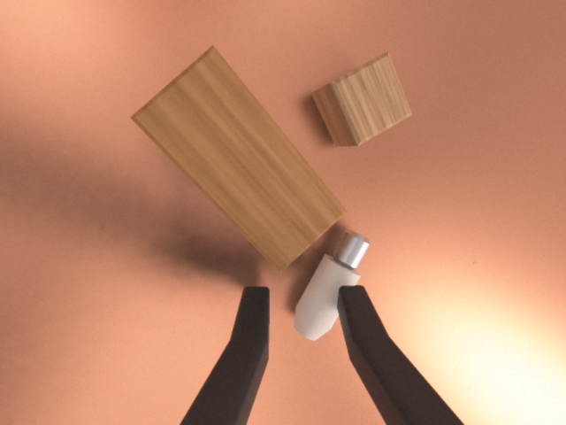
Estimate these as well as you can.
**Question:** Is the gripper pointing at the block at pixel x=240, y=159 tightly enough, meaning within 3 centimetres?
A. No
B. Yes
**Answer:** A. No

**Question:** How far must you still advance to be level with the surface at x=486, y=93?
A. 1.5 centimetres
B. 5.0 centimetres
C. 2.7 centimetres
D. 0.8 centimetres
**Answer:** B. 5.0 centimetres

**Question:** Is the gripper lined up with the plug to within 2.1 centimetres?
A. Yes
B. No
**Answer:** A. Yes

**Question:** does the cube at pixel x=363, y=102 fall within 4.2 centimetres of gripper tips
A. No
B. Yes
**Answer:** A. No

**Question:** gripper to the surface at x=486, y=93: go left or go right?
A. left
B. right
**Answer:** B. right

**Question:** Which way should I jog the tool to line it up with the surface at x=496, y=34, left or right?
A. right
B. left
**Answer:** A. right

**Question:** how far is the surface at x=300, y=71 off the gripper line vertically in the hand cam
A. up: 7.6 centimetres
B. down: 7.6 centimetres
**Answer:** A. up: 7.6 centimetres

